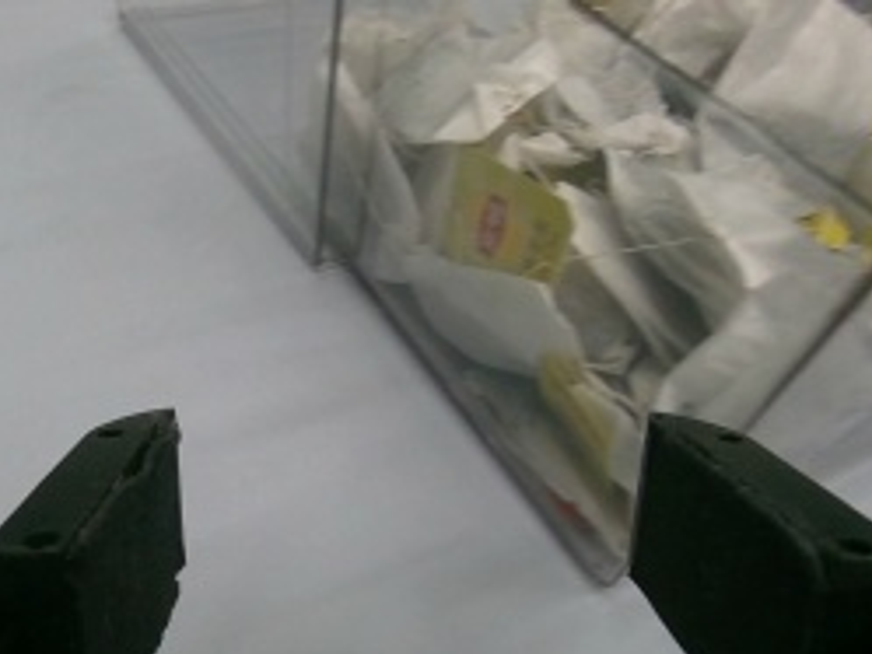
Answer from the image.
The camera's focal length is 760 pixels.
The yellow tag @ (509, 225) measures 2 cm across.
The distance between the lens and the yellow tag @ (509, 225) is 16 cm.
